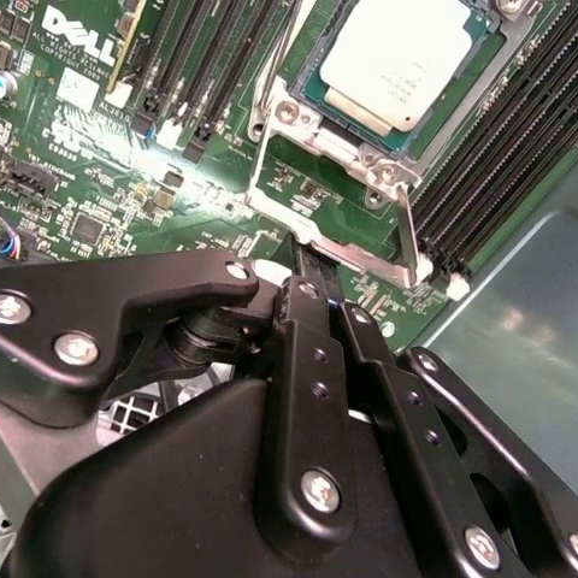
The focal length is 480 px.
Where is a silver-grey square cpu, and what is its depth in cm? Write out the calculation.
Position in the image: (399, 62)
Edge pixels: (344, 25), (447, 85)
Span in the image = √((447 - 344)² + (85 - 25)²) = 119 px
Physical span ≈ 4.3 cm
Distance from the camera = focal length × physical span / span in the image = 480 × 4.3 / 119 = 17.3 cm
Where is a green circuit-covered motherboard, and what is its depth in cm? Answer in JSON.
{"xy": [129, 181], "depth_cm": 19.6}
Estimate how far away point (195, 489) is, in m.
0.063
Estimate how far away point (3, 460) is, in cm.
6.4
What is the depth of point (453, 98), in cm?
17.9
